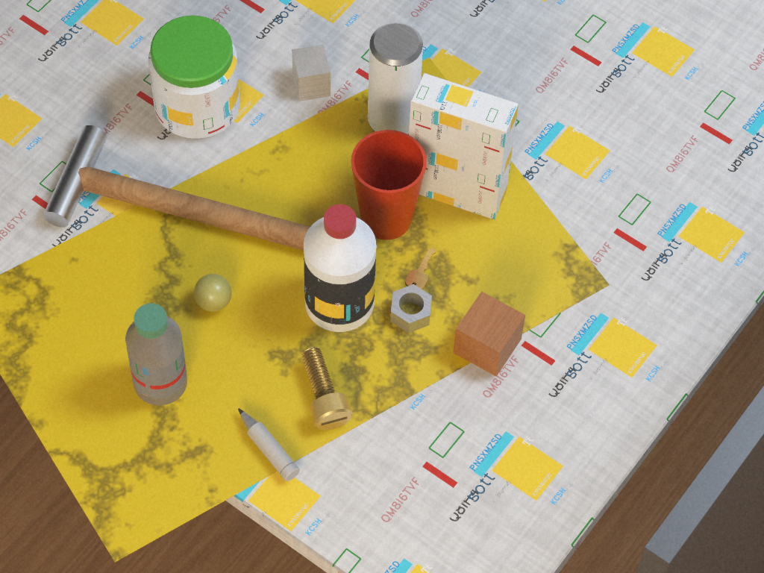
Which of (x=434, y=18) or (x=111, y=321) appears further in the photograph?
(x=434, y=18)

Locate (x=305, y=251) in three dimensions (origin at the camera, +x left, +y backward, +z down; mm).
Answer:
(72, -1923, -33)

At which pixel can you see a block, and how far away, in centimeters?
(311,72), 211.1 centimeters

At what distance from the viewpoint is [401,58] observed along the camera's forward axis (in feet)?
6.59

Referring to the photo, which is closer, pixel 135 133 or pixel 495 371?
pixel 495 371

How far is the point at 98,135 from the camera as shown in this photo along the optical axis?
208.7 centimetres

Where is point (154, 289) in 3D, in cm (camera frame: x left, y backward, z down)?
(22.5, -202.5, 0.3)

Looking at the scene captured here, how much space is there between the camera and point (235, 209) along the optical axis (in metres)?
2.04

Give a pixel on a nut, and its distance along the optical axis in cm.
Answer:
(414, 298), 201.4 cm

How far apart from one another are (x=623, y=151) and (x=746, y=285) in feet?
0.64

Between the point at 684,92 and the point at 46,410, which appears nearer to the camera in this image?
the point at 46,410

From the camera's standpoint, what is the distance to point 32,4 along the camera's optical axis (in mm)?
2200

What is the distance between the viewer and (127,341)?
1892 mm

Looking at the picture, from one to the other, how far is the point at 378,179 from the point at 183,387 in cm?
29.3

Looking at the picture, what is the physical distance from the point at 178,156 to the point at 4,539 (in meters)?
0.78

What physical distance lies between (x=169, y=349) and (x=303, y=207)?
26.4 centimetres

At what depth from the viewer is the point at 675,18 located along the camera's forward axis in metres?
2.21

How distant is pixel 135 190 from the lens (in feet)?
6.74

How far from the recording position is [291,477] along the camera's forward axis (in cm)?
191.9
